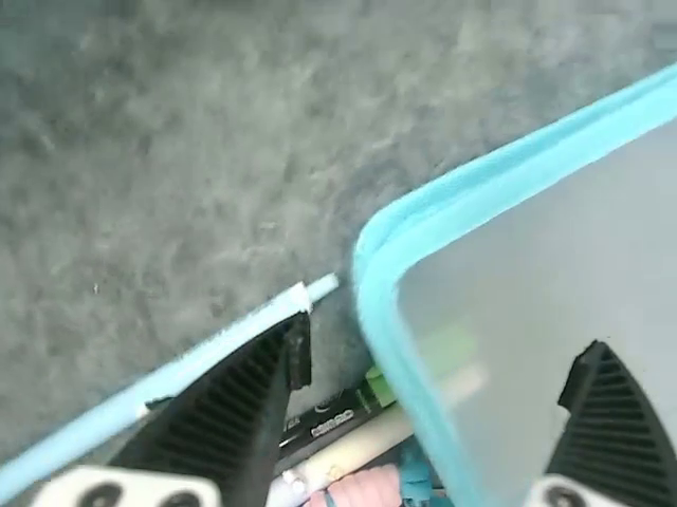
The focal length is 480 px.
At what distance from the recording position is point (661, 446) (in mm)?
89

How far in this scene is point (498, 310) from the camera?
0.654 ft

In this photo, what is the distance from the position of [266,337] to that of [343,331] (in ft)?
0.225

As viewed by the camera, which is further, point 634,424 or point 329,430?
point 329,430

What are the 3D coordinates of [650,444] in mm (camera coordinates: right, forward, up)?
(59, 89, -36)

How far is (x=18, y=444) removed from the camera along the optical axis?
169 mm

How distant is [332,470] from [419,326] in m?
0.065

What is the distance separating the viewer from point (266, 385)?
10.5 cm

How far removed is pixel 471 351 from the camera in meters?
0.201

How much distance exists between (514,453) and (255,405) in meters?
0.166

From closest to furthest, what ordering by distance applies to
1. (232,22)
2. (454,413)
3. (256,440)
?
(256,440), (232,22), (454,413)

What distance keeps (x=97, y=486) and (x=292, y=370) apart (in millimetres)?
55

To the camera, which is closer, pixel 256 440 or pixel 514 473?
pixel 256 440

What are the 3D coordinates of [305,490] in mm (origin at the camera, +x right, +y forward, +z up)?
(-11, 183, -92)

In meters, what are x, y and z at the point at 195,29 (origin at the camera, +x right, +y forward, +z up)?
(-0.043, 0.152, 0.069)

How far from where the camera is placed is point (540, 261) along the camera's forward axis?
19.8 centimetres

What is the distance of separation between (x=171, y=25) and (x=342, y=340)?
0.123m

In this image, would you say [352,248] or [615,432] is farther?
[352,248]

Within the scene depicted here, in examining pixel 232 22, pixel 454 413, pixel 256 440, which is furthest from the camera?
pixel 454 413

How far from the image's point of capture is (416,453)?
19.7 centimetres

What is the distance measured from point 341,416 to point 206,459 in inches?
4.27

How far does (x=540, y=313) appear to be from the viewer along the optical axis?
0.204 metres

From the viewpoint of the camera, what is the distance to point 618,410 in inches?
3.85
